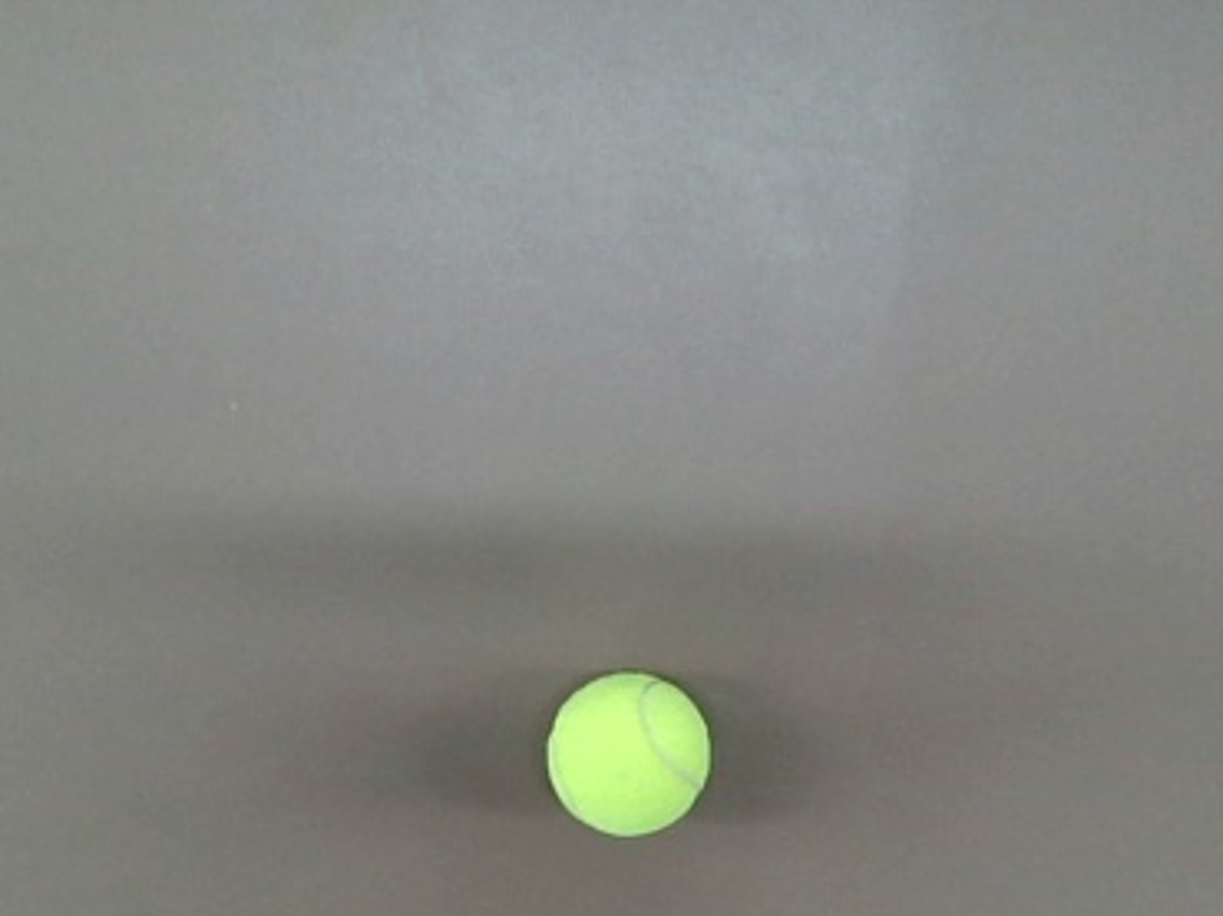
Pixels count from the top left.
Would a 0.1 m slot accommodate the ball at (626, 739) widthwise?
Yes.
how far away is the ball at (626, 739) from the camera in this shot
~47.2 cm.
